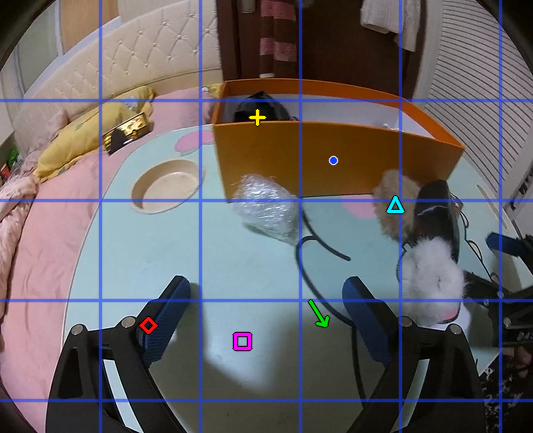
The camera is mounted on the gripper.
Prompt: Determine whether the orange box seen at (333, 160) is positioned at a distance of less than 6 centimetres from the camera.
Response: No

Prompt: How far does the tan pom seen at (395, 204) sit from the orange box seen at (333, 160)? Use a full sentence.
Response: The orange box seen at (333, 160) and the tan pom seen at (395, 204) are 5.5 centimetres apart.

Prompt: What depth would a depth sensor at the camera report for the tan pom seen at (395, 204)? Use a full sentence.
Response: The range from the camera to the tan pom seen at (395, 204) is 12.3 centimetres.

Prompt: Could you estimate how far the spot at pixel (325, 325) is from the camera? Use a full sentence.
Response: The camera sees the spot at pixel (325, 325) at a depth of 10.3 centimetres.

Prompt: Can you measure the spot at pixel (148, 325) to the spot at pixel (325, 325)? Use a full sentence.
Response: The distance of the spot at pixel (148, 325) from the spot at pixel (325, 325) is about 9.1 centimetres.

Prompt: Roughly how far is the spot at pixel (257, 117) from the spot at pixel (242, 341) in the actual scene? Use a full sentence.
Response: The straight-line distance between the spot at pixel (257, 117) and the spot at pixel (242, 341) is 15.8 centimetres.

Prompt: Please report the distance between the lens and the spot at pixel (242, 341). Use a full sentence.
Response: The spot at pixel (242, 341) sits 9.9 centimetres from the camera.

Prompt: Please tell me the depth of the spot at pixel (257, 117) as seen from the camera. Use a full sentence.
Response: The spot at pixel (257, 117) appears at a camera distance of 14.9 centimetres.

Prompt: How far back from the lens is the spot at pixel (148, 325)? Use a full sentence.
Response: The depth of the spot at pixel (148, 325) is 6.6 centimetres.

